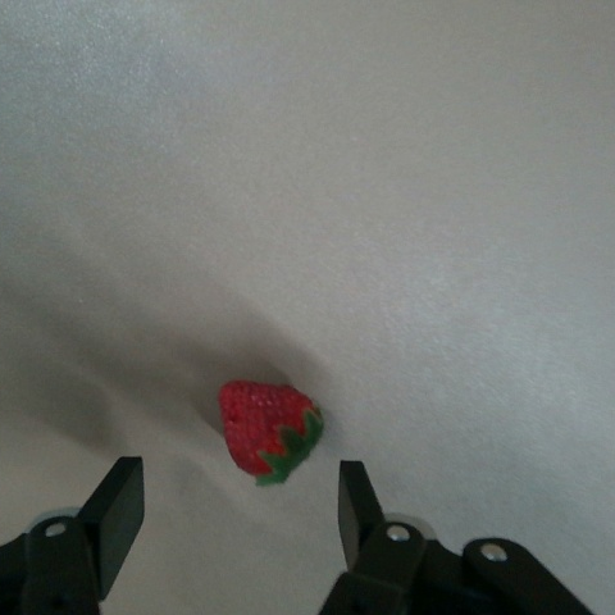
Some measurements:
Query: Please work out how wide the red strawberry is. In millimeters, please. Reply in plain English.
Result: Side to side, the width of the red strawberry is about 32 mm.
